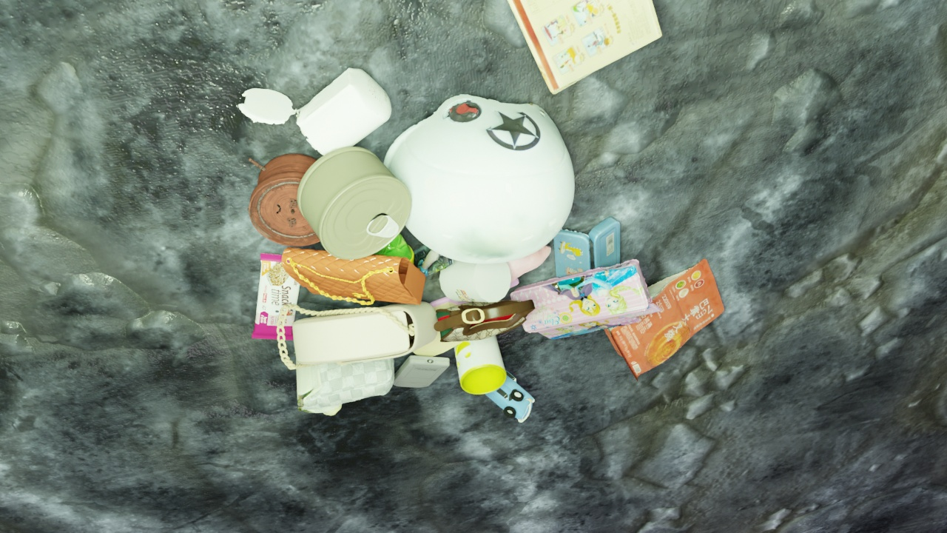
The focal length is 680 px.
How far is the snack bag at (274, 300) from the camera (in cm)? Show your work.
Opposite edges: (281, 255), (272, 339)
Real size ≈ 13.8 cm
Size in the image = √((281 - 272)² + (339 - 255)²) = 84 px
Distance = focal length × real size / size in the image = 680 × 13.8 / 84 = 111.7 cm
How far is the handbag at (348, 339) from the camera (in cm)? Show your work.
Opposite edges: (278, 341), (437, 336)
Real size ≈ 24.7 cm
Size in the image = √((437 - 278)² + (341 - 336)²) = 159 px
Distance = focal length × real size / size in the image = 680 × 24.7 / 159 = 105.6 cm
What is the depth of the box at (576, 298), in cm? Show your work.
Opposite edges: (522, 323), (648, 293)
Real size ≈ 21.9 cm
Size in the image = √((648 - 522)² + (323 - 293)²) = 130 px
Distance = focal length × real size / size in the image = 680 × 21.9 / 130 = 114.6 cm
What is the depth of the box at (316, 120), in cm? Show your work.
Opposite edges: (251, 120), (386, 92)
Real size ≈ 17.1 cm
Size in the image = √((386 - 251)² + (120 - 92)²) = 138 px
Distance = focal length × real size / size in the image = 680 × 17.1 / 138 = 84.3 cm
